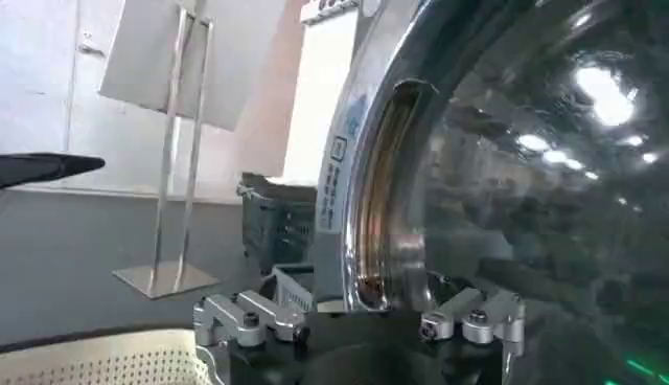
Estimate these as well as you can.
Q: I want the one farther from the camera, the spot at (x=161, y=36) or the spot at (x=147, y=335).
a. the spot at (x=147, y=335) b. the spot at (x=161, y=36)
A: b
Q: What's the camera's distance to the spot at (x=223, y=19)?
a. 67in b. 29in c. 44in
A: a
Q: At what distance from the camera does the spot at (x=87, y=346) appear?
a. 48in b. 22in
A: b
Q: Could you estimate how far the spot at (x=76, y=358) is from the camera?
a. 13in b. 22in
A: b
